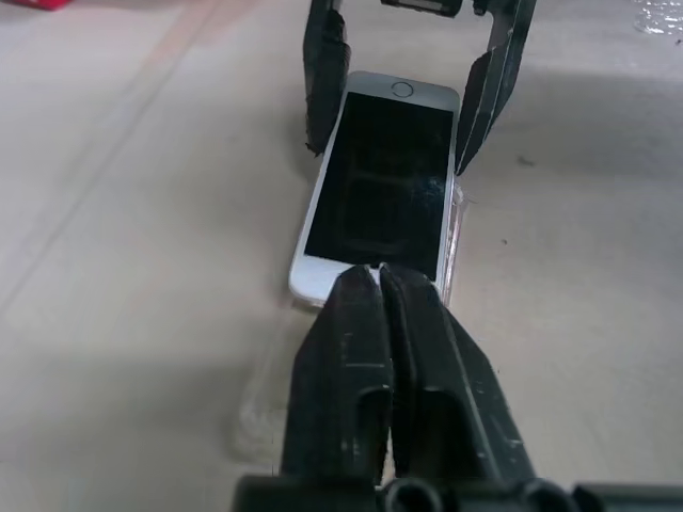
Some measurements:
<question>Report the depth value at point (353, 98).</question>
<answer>18 centimeters</answer>
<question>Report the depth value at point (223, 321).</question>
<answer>15 centimeters</answer>
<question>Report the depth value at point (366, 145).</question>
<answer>17 centimeters</answer>
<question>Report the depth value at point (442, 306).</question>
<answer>7 centimeters</answer>
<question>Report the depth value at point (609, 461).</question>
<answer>12 centimeters</answer>
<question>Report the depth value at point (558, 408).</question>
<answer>13 centimeters</answer>
